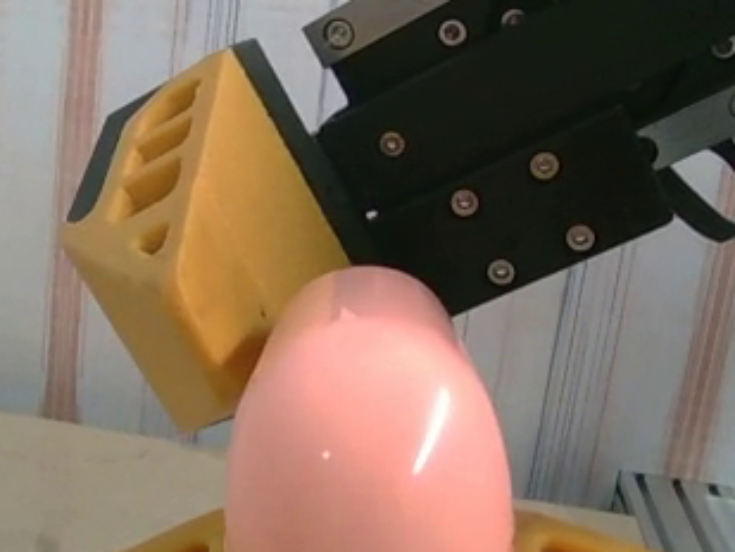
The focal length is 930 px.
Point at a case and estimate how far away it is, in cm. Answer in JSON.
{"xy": [367, 460], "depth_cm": 6.1}
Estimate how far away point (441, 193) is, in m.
0.173
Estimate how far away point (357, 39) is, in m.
0.178
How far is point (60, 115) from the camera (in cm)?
74.8
